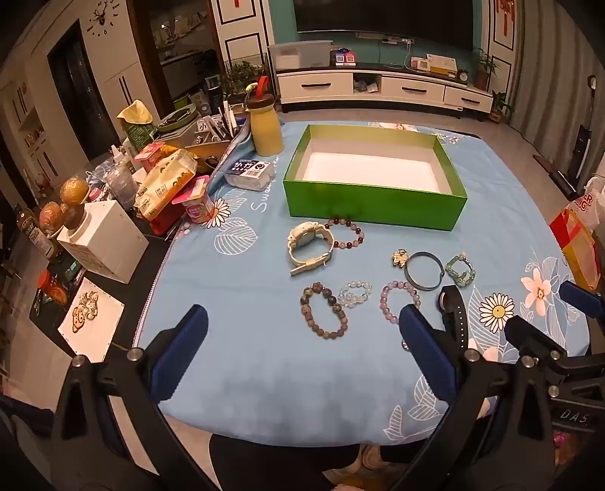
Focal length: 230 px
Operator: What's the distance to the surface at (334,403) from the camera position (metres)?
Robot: 0.201 m
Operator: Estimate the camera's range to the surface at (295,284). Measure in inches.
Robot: 11.8 in
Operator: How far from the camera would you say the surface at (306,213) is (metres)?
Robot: 0.367 m
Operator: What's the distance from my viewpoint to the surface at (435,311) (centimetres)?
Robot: 25.1 cm
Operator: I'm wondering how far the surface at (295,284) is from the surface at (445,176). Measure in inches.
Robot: 12.8 in
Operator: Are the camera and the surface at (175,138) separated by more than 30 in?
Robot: no
